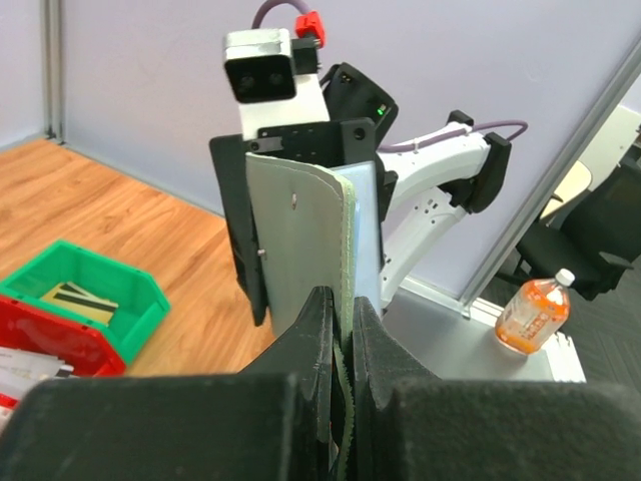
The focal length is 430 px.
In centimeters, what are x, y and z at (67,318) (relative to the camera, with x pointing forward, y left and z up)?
(54.9, 31.1, -9.6)

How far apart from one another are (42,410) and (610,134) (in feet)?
11.880

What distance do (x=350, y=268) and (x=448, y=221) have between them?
0.527m

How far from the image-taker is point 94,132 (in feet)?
3.332

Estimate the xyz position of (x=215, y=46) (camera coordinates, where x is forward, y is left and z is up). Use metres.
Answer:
(0.847, 0.200, 0.373)

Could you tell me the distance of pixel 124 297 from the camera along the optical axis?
668mm

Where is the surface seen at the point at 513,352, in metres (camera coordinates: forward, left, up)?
(0.909, -0.419, -0.243)

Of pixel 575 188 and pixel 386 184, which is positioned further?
pixel 575 188

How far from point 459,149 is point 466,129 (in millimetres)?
43

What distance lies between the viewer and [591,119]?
0.722 metres

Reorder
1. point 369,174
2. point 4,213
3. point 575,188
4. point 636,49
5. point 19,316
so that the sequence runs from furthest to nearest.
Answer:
point 575,188 > point 4,213 > point 636,49 > point 19,316 > point 369,174

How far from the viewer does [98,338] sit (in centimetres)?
54.5

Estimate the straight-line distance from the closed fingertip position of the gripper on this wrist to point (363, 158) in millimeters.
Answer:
145

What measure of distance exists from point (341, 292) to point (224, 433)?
8.7 cm

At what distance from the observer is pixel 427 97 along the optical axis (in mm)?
790

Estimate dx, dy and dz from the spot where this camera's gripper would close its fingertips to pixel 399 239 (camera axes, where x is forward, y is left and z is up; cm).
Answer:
(48.2, -10.7, 2.1)

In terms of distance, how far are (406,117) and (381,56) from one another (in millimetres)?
119

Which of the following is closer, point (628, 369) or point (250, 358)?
point (250, 358)

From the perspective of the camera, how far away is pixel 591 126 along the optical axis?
72.7 centimetres

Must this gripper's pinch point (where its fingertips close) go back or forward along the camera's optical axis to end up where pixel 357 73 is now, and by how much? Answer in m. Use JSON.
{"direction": "forward", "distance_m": 0.195}

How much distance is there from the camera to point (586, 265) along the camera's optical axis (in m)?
2.355

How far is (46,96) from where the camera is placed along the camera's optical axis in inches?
38.14

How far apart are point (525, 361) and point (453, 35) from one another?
66.9 centimetres

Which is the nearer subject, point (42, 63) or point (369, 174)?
point (369, 174)

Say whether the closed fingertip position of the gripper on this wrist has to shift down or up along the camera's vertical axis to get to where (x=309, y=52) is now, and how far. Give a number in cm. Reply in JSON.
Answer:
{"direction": "up", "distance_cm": 13.4}

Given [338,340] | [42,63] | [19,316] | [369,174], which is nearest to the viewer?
[338,340]

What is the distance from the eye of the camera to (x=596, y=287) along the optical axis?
2223 millimetres
